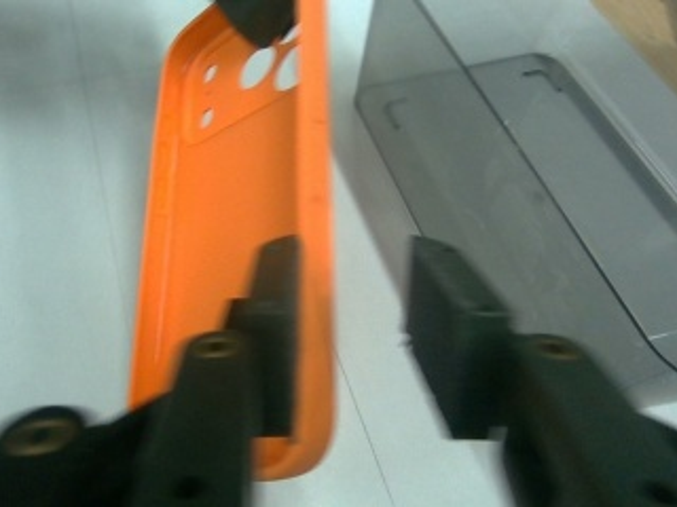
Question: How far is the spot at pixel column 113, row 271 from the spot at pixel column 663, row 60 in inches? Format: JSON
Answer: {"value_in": 15.7}

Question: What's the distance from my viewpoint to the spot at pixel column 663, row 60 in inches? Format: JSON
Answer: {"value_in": 13.6}

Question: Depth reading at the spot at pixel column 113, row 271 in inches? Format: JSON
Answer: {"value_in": 9.0}

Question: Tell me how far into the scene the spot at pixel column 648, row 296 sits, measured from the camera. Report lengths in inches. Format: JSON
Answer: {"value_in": 10.3}

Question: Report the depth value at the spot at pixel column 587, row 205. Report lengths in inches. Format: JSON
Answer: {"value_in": 11.3}

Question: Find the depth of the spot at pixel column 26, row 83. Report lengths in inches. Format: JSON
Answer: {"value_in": 10.8}

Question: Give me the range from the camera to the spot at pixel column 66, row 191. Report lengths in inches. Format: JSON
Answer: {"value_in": 9.6}

